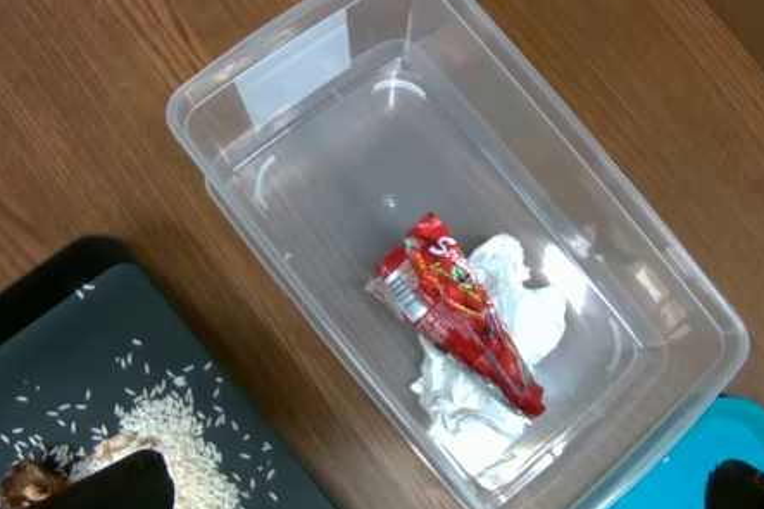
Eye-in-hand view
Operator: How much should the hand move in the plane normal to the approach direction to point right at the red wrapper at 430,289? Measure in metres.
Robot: 0.01m left; 0.08m down.
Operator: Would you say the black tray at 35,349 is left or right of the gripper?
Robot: Left.
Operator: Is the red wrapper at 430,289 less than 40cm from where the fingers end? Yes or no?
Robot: Yes.
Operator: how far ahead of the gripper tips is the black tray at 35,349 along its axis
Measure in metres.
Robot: 0.23m.
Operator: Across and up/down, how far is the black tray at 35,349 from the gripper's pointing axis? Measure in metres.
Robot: 0.26m left; 0.12m down.
